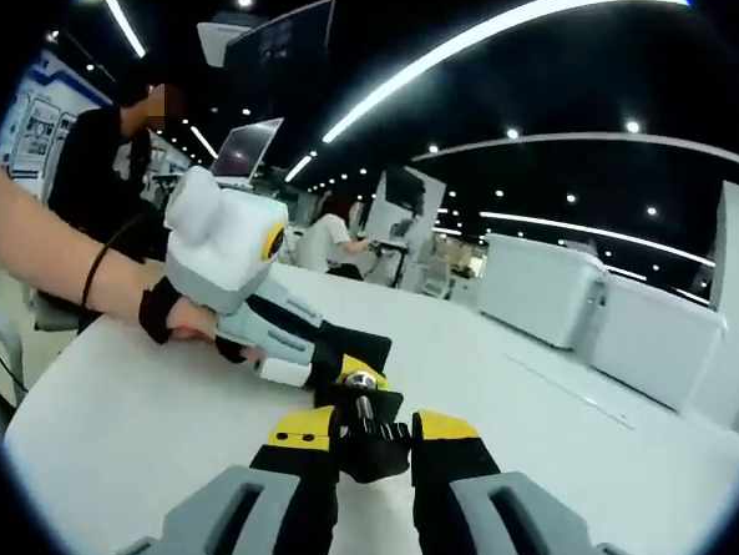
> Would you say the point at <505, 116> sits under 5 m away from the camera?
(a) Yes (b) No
(a) Yes
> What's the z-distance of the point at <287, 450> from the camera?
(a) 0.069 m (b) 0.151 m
(a) 0.069 m
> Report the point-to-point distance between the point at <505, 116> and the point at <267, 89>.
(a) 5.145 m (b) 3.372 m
(b) 3.372 m
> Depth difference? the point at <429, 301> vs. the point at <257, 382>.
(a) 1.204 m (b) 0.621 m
(b) 0.621 m
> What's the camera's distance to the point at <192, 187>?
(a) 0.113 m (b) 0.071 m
(a) 0.113 m
